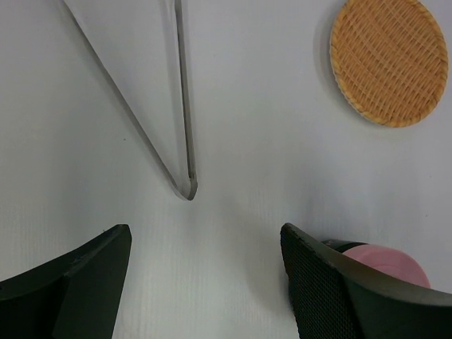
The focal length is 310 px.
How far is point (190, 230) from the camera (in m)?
0.340
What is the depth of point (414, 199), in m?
0.416
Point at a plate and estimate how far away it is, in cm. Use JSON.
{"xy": [389, 59], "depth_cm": 40.2}
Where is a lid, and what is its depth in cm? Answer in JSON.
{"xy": [392, 267], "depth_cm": 30.9}
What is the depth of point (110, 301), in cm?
12.0
